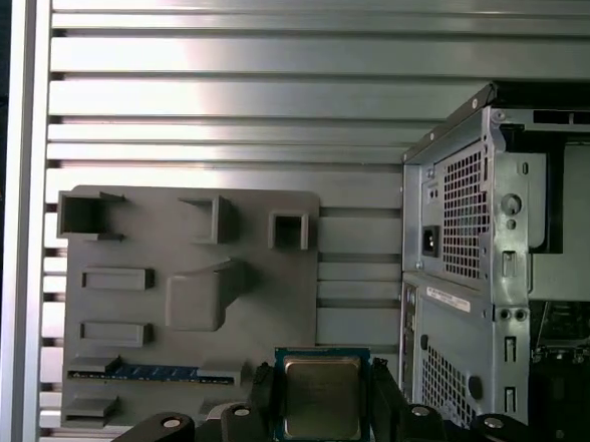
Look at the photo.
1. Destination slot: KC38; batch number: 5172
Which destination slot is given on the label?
Slot KC38
2. Which is the far one, the cpu @ x=322, y=396 or the spot at pixel x=354, y=235? Return JSON.
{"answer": "spot at pixel x=354, y=235"}
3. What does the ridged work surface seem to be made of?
Metal, probably aluminium
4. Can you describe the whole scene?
A gripper at the bottom of the view holds a computer processor above a ridged metal surface. On the left is a grey tray with several holders, one of which has a blue memory module in it. On the right is an open metal computer case with vent holes.
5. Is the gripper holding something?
Yes, the gripper is holding a square chip with a metal top.
